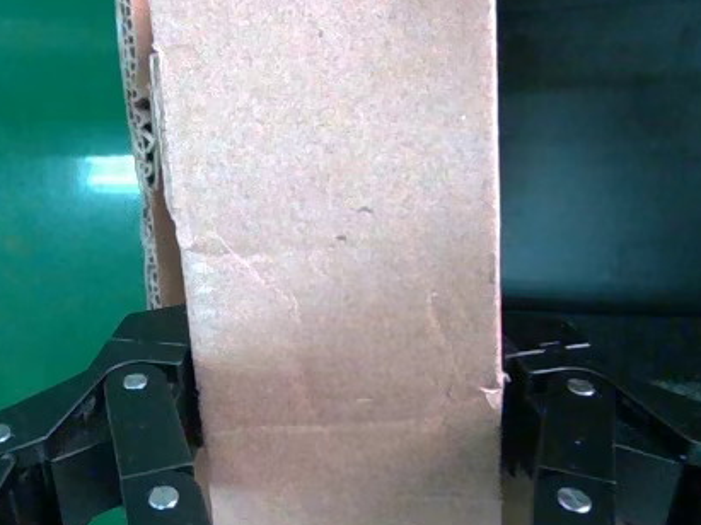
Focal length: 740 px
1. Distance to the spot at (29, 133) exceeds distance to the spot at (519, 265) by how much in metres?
0.665
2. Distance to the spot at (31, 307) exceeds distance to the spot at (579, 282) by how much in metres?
0.798
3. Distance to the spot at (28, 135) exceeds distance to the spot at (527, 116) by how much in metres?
0.697
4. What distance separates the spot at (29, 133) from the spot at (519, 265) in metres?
0.936
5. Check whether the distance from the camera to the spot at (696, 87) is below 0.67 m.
yes
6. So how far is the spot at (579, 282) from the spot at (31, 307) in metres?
1.075
